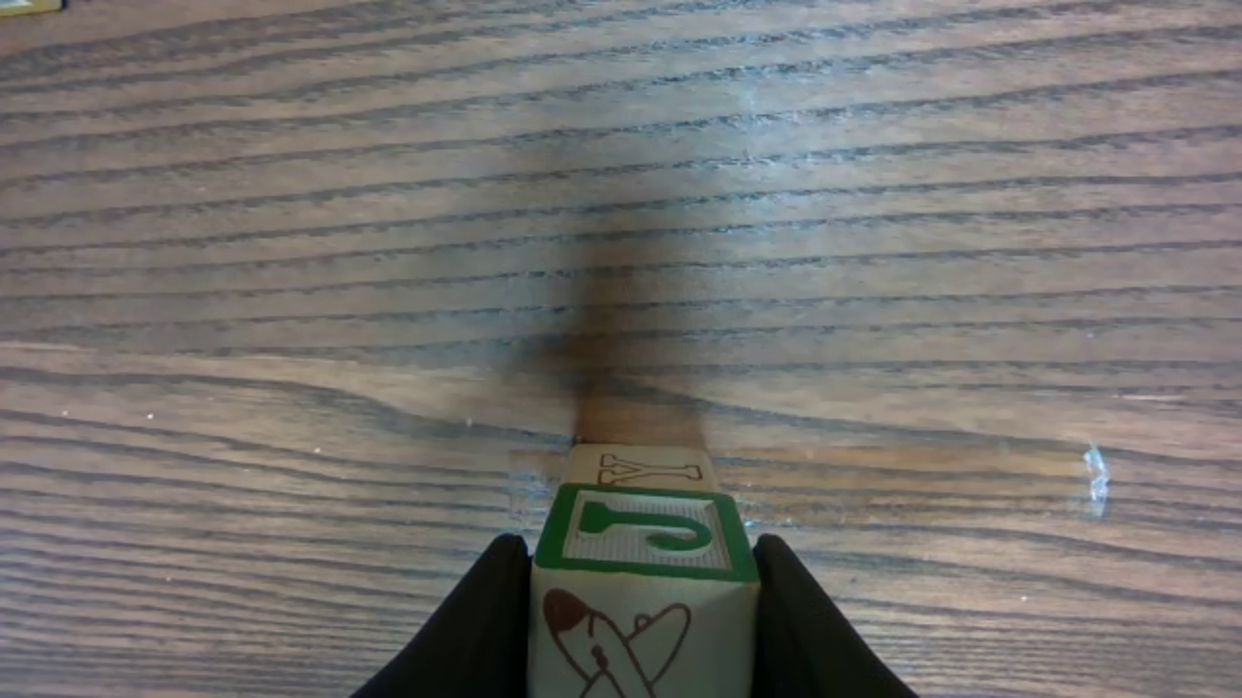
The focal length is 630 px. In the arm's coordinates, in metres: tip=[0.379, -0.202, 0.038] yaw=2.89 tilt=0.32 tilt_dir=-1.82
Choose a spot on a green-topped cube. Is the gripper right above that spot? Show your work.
Green-topped cube: at (641, 538)
Going straight down, the gripper lands at: (616, 573)
Error right in the picture ≈ 0.004 m
Error up in the picture ≈ 0.007 m
Picture right, in the arm's axes = (cos(yaw), sin(yaw)) = (cos(2.89), sin(2.89)) = (-0.969, 0.249)
Picture up, in the arm's axes = (-sin(yaw), cos(yaw)) = (-0.249, -0.969)
Move = error right * picture right + error up * picture up = 0.004 * (-0.969, 0.249) + 0.007 * (-0.249, -0.969) = (-0.006, -0.006) m
New position = tip + move = (0.379, -0.202) + (-0.006, -0.006) = (0.373, -0.208) m
Distance to move = sqrt((-0.006)^2 + (-0.006)^2) = 0.008 m
Lined up (within 0.02 m)? 0.008 < 0.02, so yes
